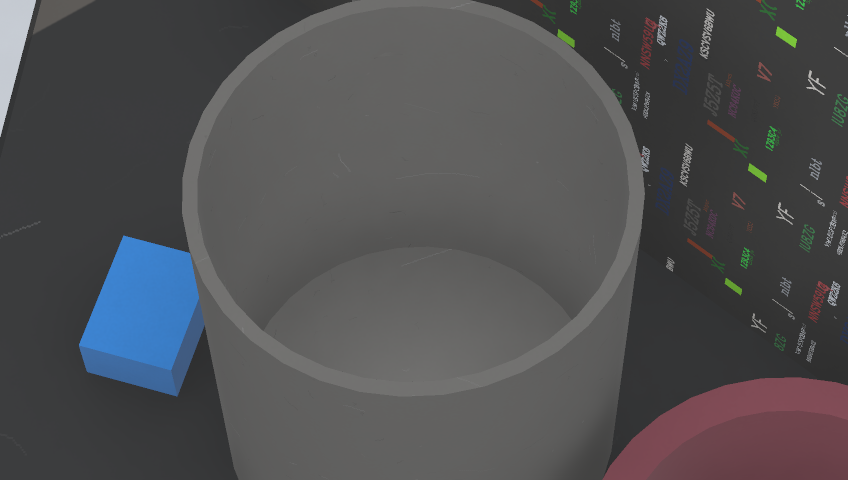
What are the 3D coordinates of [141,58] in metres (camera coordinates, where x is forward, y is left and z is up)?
(0.624, 0.072, 0.046)

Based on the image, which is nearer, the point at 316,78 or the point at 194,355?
the point at 316,78

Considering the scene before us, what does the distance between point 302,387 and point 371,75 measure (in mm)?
84

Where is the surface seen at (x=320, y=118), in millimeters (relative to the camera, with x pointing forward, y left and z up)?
(530, 22, 26)

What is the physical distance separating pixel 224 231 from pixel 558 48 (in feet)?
0.271

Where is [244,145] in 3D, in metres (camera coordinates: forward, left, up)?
(0.513, 0.037, 0.020)

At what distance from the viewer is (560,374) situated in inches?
18.70

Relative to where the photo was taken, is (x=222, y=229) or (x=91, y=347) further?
(x=91, y=347)

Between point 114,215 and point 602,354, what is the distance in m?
0.161

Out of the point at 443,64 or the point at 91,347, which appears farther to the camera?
the point at 91,347

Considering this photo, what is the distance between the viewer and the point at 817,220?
52.5 centimetres

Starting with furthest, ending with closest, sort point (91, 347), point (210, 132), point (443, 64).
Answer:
1. point (91, 347)
2. point (443, 64)
3. point (210, 132)

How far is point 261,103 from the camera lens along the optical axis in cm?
50.8

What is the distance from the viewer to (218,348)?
495 mm

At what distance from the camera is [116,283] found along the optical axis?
22.73 inches

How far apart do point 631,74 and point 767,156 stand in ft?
0.120

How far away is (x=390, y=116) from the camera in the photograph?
0.539m

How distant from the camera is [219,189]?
0.508m

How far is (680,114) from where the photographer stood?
534 mm

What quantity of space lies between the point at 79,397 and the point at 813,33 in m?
0.203

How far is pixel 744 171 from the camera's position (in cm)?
53.2

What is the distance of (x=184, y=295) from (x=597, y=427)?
11.0cm

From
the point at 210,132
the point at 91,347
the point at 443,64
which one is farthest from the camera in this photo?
the point at 91,347
